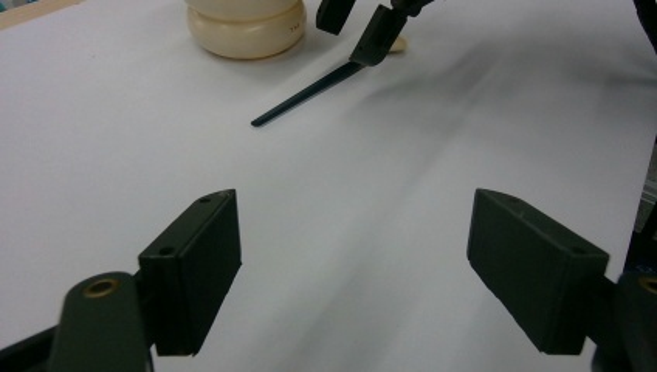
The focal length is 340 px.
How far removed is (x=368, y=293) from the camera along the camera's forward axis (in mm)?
163

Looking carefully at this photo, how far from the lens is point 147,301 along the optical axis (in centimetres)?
6.5

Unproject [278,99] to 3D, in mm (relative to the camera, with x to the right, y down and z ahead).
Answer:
(-37, -64, 253)

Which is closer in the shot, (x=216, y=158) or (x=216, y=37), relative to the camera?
(x=216, y=158)

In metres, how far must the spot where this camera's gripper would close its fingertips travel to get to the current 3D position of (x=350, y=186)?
0.091

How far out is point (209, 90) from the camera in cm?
25.8

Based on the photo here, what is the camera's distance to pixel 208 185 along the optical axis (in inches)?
7.91

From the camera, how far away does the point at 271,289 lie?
16.3cm

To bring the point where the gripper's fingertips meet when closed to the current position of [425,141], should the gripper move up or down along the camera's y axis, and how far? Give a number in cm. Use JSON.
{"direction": "up", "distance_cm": 3.7}

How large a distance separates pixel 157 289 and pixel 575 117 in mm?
301

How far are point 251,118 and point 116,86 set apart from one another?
0.378 feet

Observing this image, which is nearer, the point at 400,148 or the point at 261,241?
the point at 261,241

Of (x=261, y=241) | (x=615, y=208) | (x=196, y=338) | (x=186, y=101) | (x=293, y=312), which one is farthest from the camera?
(x=186, y=101)

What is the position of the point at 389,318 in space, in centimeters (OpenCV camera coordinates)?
(2.9, 6.2, 15.6)

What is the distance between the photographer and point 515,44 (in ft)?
1.038

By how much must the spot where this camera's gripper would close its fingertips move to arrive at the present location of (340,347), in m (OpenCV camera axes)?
(-0.005, 0.065, 0.035)

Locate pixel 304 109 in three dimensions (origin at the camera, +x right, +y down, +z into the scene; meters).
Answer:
(-0.016, -0.056, 0.247)

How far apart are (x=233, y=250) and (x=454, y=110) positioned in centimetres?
21.6

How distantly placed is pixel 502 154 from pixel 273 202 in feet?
0.513

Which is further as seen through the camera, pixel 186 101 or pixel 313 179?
pixel 186 101

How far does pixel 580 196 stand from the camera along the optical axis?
8.11 inches

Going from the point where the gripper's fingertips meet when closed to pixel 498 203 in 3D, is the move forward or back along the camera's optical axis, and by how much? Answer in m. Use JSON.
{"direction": "back", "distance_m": 0.024}

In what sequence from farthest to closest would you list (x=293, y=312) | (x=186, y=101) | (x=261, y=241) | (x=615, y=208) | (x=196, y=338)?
(x=186, y=101) → (x=615, y=208) → (x=261, y=241) → (x=293, y=312) → (x=196, y=338)

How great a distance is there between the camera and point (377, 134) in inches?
9.19

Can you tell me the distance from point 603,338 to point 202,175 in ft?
0.639

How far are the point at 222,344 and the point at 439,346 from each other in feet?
0.315

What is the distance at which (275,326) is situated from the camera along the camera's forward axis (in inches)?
5.97
